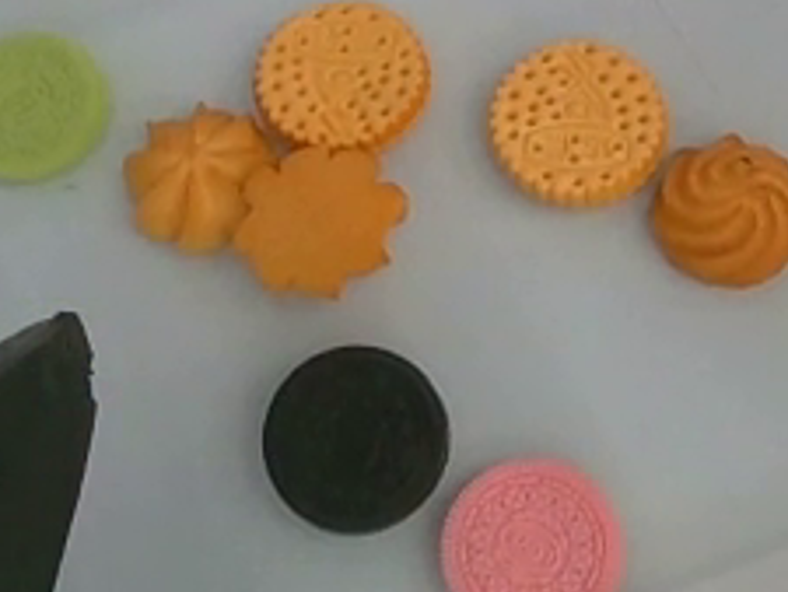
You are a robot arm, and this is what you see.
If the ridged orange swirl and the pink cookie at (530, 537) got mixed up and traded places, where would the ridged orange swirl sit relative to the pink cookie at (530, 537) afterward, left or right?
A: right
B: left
B
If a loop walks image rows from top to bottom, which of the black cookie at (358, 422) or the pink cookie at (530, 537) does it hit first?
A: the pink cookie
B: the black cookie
B
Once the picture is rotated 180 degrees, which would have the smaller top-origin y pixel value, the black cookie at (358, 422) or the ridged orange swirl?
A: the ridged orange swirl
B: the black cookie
B
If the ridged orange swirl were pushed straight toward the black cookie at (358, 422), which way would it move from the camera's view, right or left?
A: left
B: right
A
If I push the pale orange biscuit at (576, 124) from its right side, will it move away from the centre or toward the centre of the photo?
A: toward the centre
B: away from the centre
A
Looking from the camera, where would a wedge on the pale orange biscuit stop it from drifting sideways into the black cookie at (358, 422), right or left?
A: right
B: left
B
